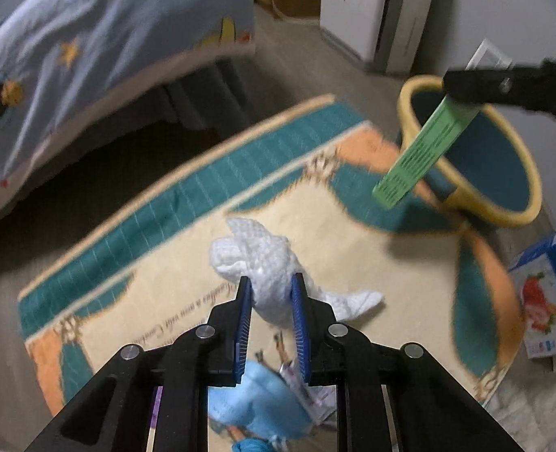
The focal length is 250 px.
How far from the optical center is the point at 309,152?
0.257 metres

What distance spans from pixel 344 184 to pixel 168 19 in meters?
0.293

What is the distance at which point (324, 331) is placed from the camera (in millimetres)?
80

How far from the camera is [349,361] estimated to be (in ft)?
0.207

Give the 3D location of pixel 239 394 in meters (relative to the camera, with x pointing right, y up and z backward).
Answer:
(-0.026, -0.114, -0.141)

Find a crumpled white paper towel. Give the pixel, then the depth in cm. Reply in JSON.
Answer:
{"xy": [259, 254], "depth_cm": 12.0}

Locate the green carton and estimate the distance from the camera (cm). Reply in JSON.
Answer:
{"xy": [424, 153], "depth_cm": 12.3}

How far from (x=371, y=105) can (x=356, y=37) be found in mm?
303

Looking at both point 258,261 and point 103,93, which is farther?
point 103,93

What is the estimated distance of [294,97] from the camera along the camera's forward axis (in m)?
0.650

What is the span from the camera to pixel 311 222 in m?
0.225

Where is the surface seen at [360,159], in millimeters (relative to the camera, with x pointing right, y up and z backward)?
(89, 71, -252)

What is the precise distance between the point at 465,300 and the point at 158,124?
0.765 metres

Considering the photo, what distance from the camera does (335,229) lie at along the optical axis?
0.727ft

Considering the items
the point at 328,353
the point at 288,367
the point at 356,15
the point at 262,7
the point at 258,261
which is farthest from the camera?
the point at 262,7

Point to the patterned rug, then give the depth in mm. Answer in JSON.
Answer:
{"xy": [175, 271], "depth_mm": 208}

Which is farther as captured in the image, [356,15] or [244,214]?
[356,15]

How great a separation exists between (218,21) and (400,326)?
387 millimetres

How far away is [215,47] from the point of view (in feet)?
0.833

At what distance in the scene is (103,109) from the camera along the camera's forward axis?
0.282m
